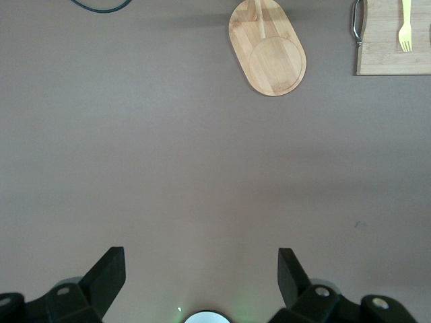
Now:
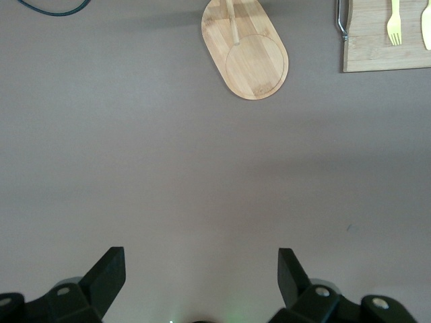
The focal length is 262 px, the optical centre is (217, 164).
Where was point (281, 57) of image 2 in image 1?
[299, 58]
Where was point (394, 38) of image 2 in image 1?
[405, 46]
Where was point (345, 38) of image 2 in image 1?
[359, 43]
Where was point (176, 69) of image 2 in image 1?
[202, 65]
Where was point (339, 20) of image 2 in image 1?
[354, 27]
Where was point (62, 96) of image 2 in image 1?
[98, 84]
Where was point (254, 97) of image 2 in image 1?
[273, 93]
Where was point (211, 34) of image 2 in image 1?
[237, 35]
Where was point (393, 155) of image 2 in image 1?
[402, 156]
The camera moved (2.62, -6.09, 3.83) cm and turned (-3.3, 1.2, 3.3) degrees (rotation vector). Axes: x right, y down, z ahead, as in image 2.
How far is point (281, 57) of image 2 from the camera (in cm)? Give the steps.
Match in image 1: (299, 58)
Lens distortion: small
Corrected for the turn = (299, 58) rotated by (3.3, -1.2, -3.3) degrees = (288, 36)
Shift in y = 36 − 57 = -21 px
Pixels from centre = 36 − 164 = -128 px
Depth = (focal length × move down − pixels from centre × move ahead) ÷ shift = (262 × (-6.09) − (-128) × 3.83) ÷ (-21) = (-1595.58 − (-490.24)) ÷ (-21) = -1105.34 ÷ (-21) = 52.6 cm
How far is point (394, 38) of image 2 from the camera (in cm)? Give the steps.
Match in image 1: (405, 46)
Lens distortion: small
Corrected for the turn = (405, 46) rotated by (3.3, -1.2, -3.3) degrees = (395, 18)
Shift in y = 18 − 38 = -20 px
Pixels from centre = 18 − 164 = -146 px
Depth = (focal length × move down − pixels from centre × move ahead) ÷ shift = (262 × (-6.09) − (-146) × 3.83) ÷ (-20) = (-1595.58 − (-559.18)) ÷ (-20) = -1036.4 ÷ (-20) = 51.8 cm
